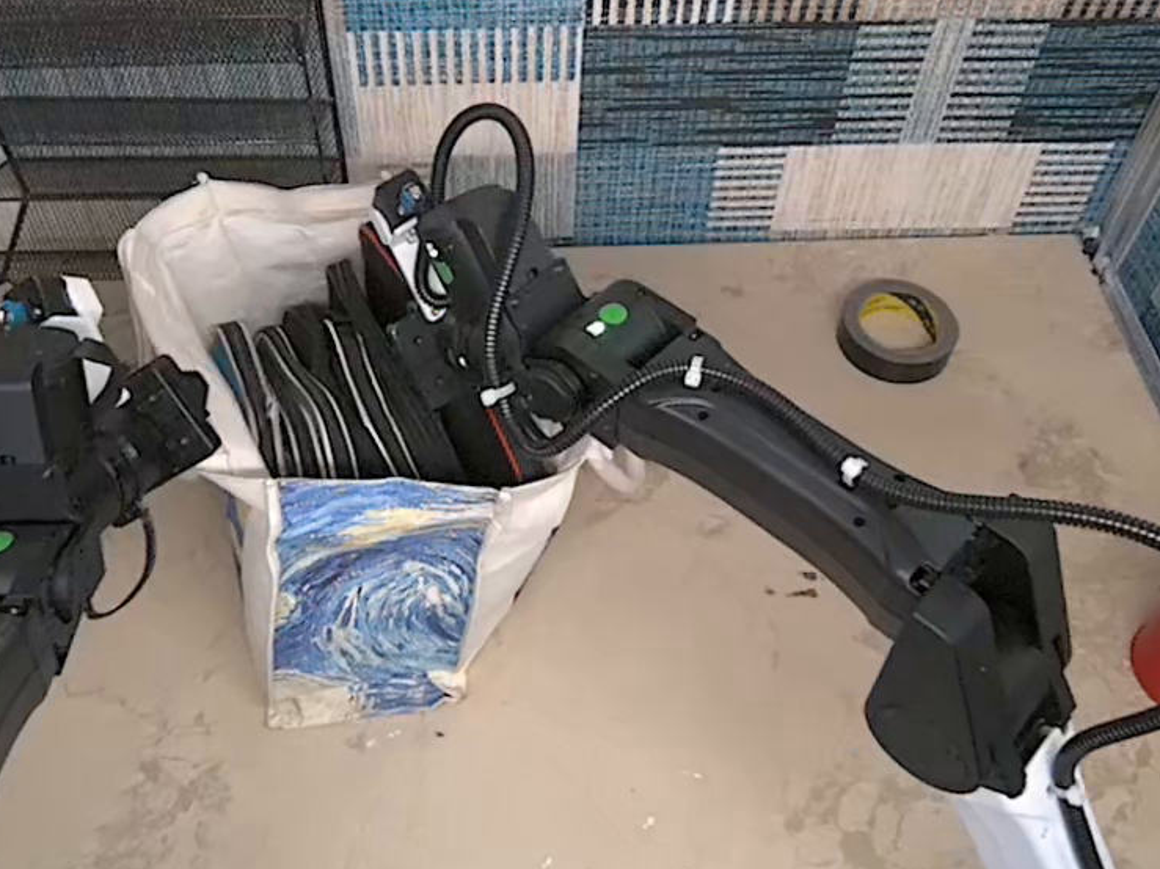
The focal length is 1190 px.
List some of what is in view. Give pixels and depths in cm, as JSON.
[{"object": "white canvas starry night bag", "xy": [363, 601], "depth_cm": 81.6}, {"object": "black corrugated cable conduit", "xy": [445, 168], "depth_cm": 74.4}, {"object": "black wire mesh shelf", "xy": [69, 79], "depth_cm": 110.2}]
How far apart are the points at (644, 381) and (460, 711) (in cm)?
41.7
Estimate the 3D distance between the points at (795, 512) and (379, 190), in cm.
34.7
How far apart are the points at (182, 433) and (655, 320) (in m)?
0.29
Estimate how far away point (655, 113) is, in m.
1.15
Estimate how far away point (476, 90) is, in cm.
112.4
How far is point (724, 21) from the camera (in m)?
1.07
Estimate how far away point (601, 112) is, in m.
1.15
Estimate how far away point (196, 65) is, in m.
1.10
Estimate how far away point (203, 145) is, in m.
1.16
